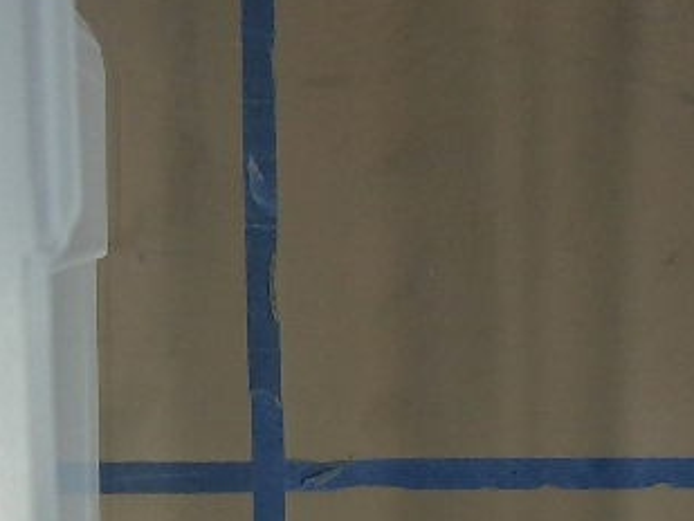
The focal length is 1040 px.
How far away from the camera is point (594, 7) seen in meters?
0.313

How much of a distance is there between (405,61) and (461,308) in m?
0.076

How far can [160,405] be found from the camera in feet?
1.053

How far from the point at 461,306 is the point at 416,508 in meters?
0.064

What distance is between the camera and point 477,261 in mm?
317

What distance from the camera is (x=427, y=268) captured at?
1.040 feet

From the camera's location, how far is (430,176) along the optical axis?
0.316 m

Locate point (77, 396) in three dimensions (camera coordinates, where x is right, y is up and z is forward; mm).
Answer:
(-82, -42, 320)

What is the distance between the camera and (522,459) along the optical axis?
31.8 centimetres

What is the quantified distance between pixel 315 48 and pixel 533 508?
0.509ft

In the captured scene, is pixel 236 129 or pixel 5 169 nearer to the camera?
pixel 5 169

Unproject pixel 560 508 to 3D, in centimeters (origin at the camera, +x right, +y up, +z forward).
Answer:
(6.6, -7.7, 31.8)

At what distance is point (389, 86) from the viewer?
0.316 meters

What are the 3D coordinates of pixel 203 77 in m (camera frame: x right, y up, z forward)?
(-0.042, 0.054, 0.317)

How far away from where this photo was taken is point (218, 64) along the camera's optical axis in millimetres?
317

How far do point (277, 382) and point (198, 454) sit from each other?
0.033 meters

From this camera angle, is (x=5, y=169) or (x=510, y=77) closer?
(x=5, y=169)

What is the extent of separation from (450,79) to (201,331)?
0.107 meters

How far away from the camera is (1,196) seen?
0.587ft

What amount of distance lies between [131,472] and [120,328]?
0.146 feet

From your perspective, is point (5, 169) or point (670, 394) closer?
point (5, 169)
